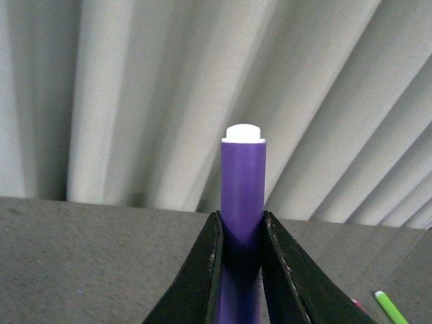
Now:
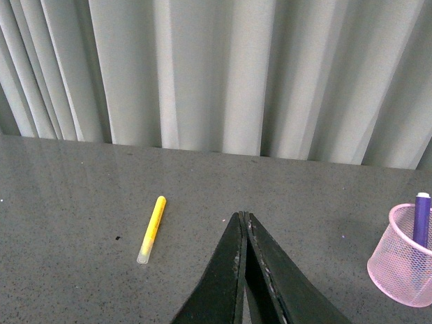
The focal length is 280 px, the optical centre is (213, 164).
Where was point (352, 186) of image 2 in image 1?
[168, 256]
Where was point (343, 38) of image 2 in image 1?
[168, 28]
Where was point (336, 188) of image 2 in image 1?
[140, 265]
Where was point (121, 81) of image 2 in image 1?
out of view
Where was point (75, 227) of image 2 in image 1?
out of view
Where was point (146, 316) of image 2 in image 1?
out of view
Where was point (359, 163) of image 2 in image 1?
[190, 211]
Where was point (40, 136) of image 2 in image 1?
out of view
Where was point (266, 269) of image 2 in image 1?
on the gripper
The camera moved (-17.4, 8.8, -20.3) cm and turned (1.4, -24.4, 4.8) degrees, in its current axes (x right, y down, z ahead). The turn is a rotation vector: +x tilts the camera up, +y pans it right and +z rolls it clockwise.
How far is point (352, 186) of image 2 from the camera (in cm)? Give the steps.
Match in image 1: (168, 256)
Lens distortion: small
With the camera's turn undone = (168, 256) rotated by (-1.4, 24.4, -4.8) degrees = (298, 265)
Disparity in y = 265 - 186 = 79 px
Pixels from centre = 265 - 164 = 101 px
Depth = (focal length * move down - pixels from centre * move ahead) / disparity = (280 * 8.8 - 101 * (-20.3)) / 79 = (2464 - (-2050.3)) / 79 = 4514.3 / 79 = 57.1 cm
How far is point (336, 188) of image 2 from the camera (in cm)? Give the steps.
Match in image 1: (140, 265)
Lens distortion: small
With the camera's turn undone = (140, 265) rotated by (-1.4, 24.4, -4.8) degrees = (270, 272)
Disparity in y = 272 - 188 = 84 px
Pixels from centre = 272 - 164 = 108 px
Depth = (focal length * move down - pixels from centre * move ahead) / disparity = (280 * 8.8 - 108 * (-20.3)) / 84 = (2464 - (-2192.4)) / 84 = 4656.4 / 84 = 55.4 cm
